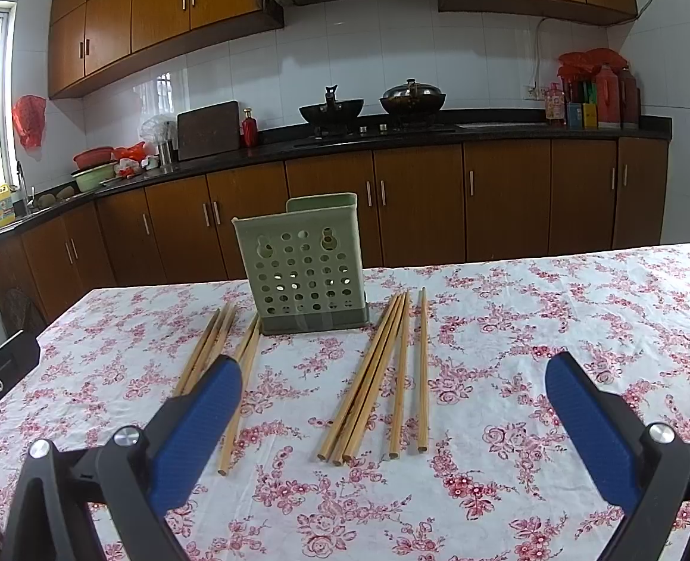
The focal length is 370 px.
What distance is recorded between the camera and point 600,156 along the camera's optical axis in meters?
1.32

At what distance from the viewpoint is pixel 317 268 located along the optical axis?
395 mm

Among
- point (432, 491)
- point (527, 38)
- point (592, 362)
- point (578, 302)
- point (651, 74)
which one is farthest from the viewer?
point (527, 38)

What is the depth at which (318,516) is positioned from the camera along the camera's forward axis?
0.21 m

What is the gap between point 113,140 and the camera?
2084 mm

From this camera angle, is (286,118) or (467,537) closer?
(467,537)

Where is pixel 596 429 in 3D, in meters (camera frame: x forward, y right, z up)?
(0.071, 0.062, -0.039)

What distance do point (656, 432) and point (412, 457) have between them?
8.37 inches

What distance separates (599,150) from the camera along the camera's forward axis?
131.5 centimetres

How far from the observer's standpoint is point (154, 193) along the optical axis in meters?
1.60

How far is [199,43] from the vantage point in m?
1.68

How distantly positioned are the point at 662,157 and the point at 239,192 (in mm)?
2123

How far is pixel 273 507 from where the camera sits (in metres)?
0.22

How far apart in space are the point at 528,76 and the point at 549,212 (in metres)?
0.92

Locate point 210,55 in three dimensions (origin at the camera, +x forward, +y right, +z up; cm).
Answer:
(182.1, -87.4, 133.8)

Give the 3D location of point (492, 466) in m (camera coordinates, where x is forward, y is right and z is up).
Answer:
(0.222, 0.100, -0.135)

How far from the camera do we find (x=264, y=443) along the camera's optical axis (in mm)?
275

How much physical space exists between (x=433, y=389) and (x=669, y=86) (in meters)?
2.03

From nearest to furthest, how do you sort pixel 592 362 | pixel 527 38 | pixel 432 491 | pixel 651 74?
1. pixel 432 491
2. pixel 592 362
3. pixel 651 74
4. pixel 527 38

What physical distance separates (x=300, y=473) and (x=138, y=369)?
0.855 feet

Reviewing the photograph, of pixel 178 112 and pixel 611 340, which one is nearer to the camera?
pixel 611 340

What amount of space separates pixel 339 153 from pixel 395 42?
0.88 m
